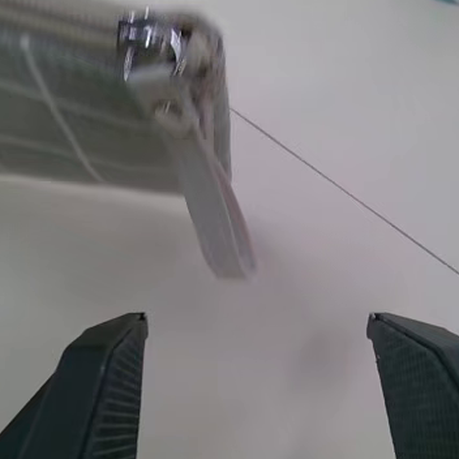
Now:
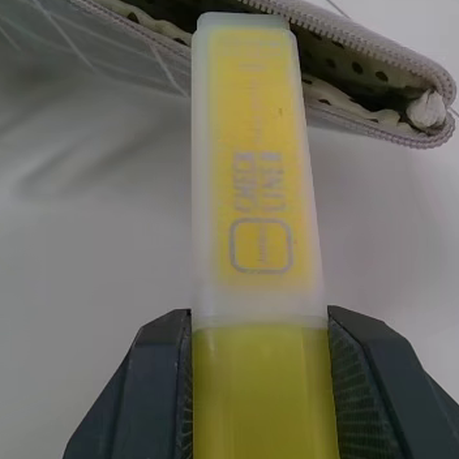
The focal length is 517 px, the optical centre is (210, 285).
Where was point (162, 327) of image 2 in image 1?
on the gripper
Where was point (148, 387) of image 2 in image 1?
on the gripper
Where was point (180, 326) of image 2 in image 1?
on the gripper
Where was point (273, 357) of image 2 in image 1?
out of view
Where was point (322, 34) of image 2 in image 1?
moved
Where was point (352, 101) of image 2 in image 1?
moved
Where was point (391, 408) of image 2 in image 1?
on the gripper
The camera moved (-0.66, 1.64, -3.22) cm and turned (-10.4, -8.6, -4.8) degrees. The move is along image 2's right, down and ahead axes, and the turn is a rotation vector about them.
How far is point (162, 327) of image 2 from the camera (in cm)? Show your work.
Match in image 1: it moves with the camera, so can't triangulate
Depth by eye: about 8.3 cm
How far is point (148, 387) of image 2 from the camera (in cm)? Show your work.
Match in image 1: it moves with the camera, so can't triangulate
Depth by eye: about 6.8 cm
